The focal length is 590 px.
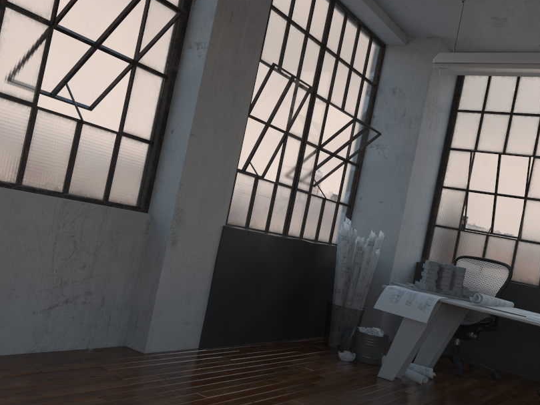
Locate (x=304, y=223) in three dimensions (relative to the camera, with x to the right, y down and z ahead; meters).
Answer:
(0.33, 0.21, 5.71)

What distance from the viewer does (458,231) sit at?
668cm

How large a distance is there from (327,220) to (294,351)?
5.50 feet

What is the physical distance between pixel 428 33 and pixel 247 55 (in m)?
2.81

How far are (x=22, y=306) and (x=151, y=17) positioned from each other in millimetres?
1799

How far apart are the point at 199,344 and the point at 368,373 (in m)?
1.35

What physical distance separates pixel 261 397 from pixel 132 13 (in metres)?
2.32

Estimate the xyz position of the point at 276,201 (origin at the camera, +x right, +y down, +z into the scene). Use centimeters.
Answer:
(6, -1, 527)

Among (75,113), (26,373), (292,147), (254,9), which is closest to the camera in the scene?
(26,373)

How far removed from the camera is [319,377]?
4124 millimetres

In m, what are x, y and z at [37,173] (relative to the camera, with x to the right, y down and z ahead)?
(-1.29, -0.16, 3.25)

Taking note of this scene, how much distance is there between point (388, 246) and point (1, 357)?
4114 millimetres

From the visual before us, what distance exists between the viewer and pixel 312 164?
570 centimetres

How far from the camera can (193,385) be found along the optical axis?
3312 millimetres

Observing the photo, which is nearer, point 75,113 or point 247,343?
point 247,343

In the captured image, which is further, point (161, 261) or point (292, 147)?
point (292, 147)

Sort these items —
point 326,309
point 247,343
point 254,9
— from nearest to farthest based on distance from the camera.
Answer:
point 254,9 → point 247,343 → point 326,309

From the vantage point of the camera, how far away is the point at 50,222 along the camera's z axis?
3268 millimetres

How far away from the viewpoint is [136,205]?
12.8 ft

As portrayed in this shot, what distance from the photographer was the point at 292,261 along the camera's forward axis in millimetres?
5134

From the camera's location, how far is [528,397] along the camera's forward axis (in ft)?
16.2

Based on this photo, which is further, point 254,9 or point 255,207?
point 255,207

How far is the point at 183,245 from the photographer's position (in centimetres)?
395
